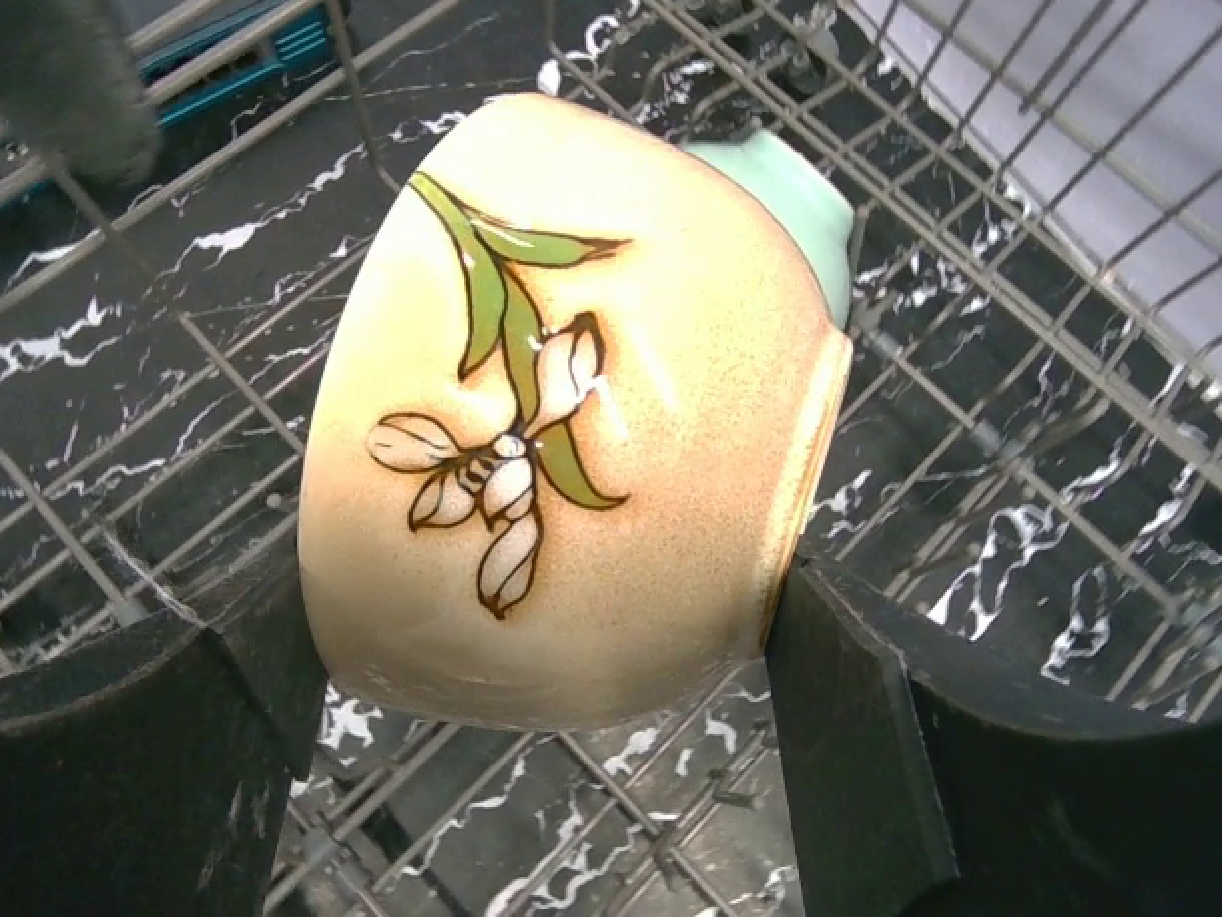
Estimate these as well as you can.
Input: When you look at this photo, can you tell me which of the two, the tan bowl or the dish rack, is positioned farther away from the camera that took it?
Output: the dish rack
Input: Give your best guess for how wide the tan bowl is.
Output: around 7.0 cm
